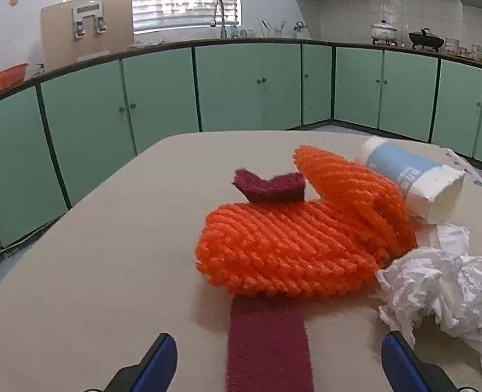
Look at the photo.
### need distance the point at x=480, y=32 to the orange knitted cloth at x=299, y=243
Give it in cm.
around 273.9 cm

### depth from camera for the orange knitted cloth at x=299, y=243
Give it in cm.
around 17.0 cm

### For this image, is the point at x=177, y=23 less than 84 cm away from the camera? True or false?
false

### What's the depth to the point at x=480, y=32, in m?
around 1.596 m

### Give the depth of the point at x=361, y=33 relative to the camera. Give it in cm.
around 248.0 cm

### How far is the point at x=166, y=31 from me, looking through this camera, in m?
around 1.915 m

